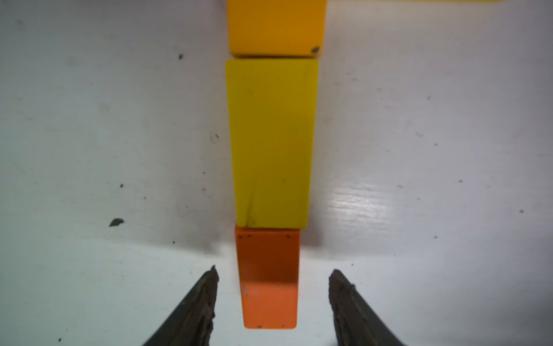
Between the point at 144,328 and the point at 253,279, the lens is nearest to the point at 253,279.
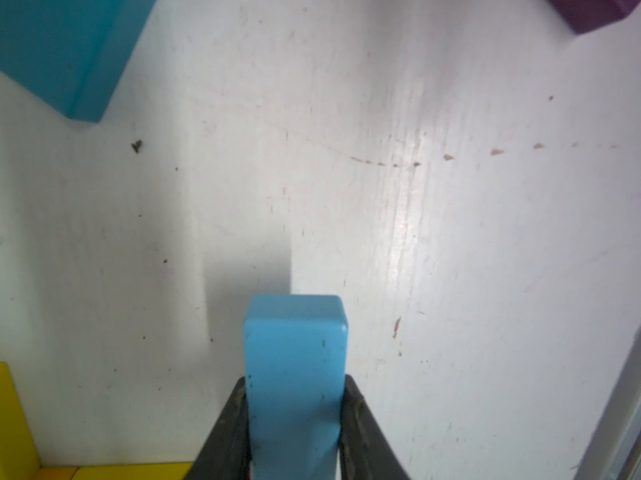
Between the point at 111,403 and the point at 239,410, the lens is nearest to the point at 239,410.
